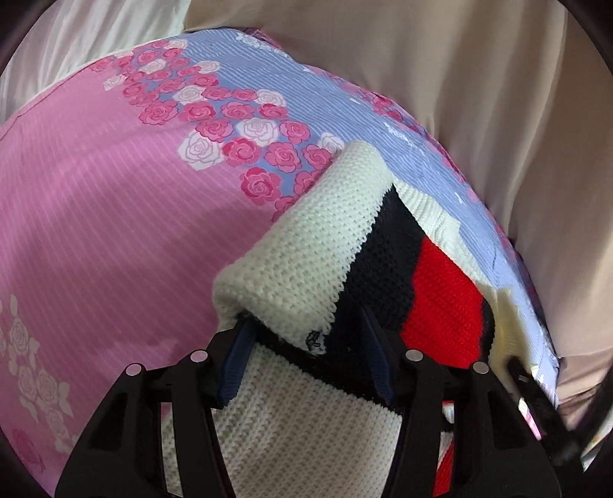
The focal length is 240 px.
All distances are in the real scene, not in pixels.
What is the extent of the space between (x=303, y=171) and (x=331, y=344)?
5.34 inches

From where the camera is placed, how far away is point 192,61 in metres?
0.193

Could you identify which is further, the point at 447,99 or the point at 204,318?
the point at 447,99

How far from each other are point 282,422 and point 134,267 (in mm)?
116

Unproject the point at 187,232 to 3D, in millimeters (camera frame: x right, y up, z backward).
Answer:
(-71, 10, -129)

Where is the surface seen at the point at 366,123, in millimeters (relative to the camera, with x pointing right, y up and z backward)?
(75, 158, -262)

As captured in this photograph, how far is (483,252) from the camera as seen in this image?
0.281 m

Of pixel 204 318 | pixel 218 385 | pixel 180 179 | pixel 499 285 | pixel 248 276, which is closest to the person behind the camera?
pixel 218 385

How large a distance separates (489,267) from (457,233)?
11.0 centimetres

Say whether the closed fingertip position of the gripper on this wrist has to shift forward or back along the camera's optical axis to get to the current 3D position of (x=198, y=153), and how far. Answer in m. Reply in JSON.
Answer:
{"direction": "forward", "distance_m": 0.022}

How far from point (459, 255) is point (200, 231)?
0.256m

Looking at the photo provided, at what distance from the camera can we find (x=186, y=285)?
0.388 ft

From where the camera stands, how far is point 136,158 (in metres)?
0.130

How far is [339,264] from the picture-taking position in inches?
4.53

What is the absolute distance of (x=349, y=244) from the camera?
121 millimetres

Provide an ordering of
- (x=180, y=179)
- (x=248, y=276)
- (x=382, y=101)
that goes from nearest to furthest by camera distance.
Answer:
1. (x=248, y=276)
2. (x=180, y=179)
3. (x=382, y=101)

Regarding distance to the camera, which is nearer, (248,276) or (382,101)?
(248,276)

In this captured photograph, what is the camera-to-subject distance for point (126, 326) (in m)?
0.094

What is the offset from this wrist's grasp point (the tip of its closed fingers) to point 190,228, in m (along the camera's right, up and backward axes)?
(-0.070, 0.047, 0.000)

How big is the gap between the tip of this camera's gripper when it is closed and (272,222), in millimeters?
63

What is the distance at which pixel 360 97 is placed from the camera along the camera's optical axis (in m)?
0.310

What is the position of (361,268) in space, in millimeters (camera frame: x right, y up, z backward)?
(29, -10, -121)

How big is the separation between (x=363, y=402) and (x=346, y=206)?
0.117 m

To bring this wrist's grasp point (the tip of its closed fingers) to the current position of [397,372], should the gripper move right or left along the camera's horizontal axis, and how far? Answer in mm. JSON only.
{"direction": "right", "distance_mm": 32}

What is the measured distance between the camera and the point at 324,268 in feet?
0.362

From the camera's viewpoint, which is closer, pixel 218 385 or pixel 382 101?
pixel 218 385

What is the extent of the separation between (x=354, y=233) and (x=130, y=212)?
0.137 m
